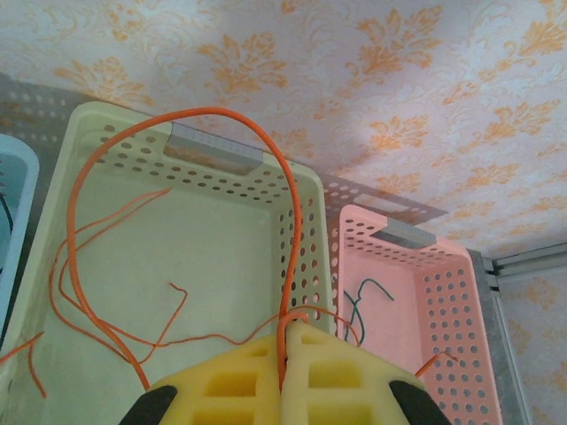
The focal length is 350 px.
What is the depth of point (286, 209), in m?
0.357
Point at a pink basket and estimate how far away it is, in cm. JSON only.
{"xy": [434, 314], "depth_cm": 43.8}
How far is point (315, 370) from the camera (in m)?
0.069
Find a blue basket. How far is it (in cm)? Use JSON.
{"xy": [19, 159], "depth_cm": 20.3}
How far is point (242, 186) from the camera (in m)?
0.333
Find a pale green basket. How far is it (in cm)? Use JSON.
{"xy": [213, 238], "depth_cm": 33.8}
